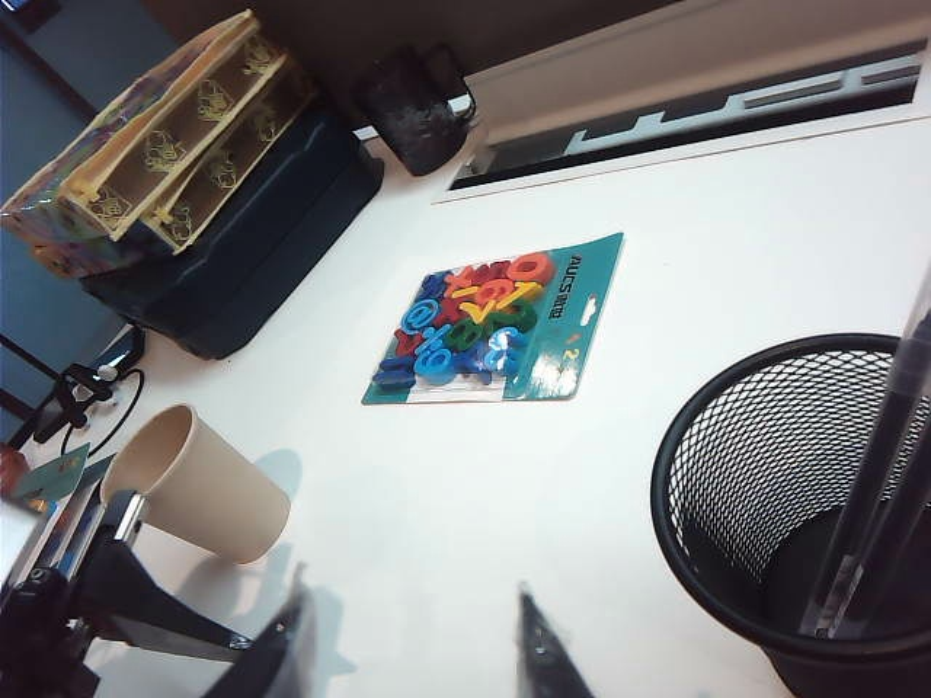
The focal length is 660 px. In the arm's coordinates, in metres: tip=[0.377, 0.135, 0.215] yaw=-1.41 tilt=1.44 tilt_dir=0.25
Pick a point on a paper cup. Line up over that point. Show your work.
Paper cup: at (208, 495)
Spot straight below the gripper: below the picture
Gap right in the picture: about -0.249 m
Gap up in the picture: about 0.187 m
Picture right, in the arm's axes = (cos(yaw), sin(yaw)) = (cos(-1.41), sin(-1.41)) = (0.160, -0.987)
Picture up, in the arm's axes = (-sin(yaw), cos(yaw)) = (0.987, 0.160)
Move = gap right * picture right + gap up * picture up = -0.249 * (0.160, -0.987) + 0.187 * (0.987, 0.160) = (0.145, 0.276) m
Target = tip + move = (0.377, 0.135) + (0.145, 0.276) = (0.522, 0.411) m
Distance to move = sqrt(0.145^2 + 0.276^2) = 0.312 m
Already lined up (within 0.02 m)? 0.312 >= 0.02, so no
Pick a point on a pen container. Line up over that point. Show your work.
Pen container: at (758, 458)
Spot straight below the gripper: below the picture
Gap right in the picture: about 0.044 m
Gap up in the picture: about 0.096 m
Picture right, in the arm's axes = (cos(yaw), sin(yaw)) = (cos(-1.41), sin(-1.41)) = (0.160, -0.987)
Picture up, in the arm's axes = (-sin(yaw), cos(yaw)) = (0.987, 0.160)
Move = gap right * picture right + gap up * picture up = 0.044 * (0.160, -0.987) + 0.096 * (0.987, 0.160) = (0.102, -0.028) m
Target = tip + move = (0.377, 0.135) + (0.102, -0.028) = (0.479, 0.107) m
Distance to move = sqrt(0.102^2 + (-0.028)^2) = 0.106 m
Already lined up (within 0.02 m)? 0.106 >= 0.02, so no
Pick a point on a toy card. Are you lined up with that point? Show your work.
Toy card: at (496, 330)
Spot straight below the gripper: below the picture
Gap right in the picture: about -0.079 m
Gap up in the picture: about 0.282 m
Picture right, in the arm's axes = (cos(yaw), sin(yaw)) = (cos(-1.41), sin(-1.41)) = (0.160, -0.987)
Picture up, in the arm's axes = (-sin(yaw), cos(yaw)) = (0.987, 0.160)
Move = gap right * picture right + gap up * picture up = -0.079 * (0.160, -0.987) + 0.282 * (0.987, 0.160) = (0.266, 0.123) m
Target = tip + move = (0.377, 0.135) + (0.266, 0.123) = (0.643, 0.258) m
Distance to move = sqrt(0.266^2 + 0.123^2) = 0.293 m
Lined up (within 0.02 m)? 0.293 >= 0.02, so no
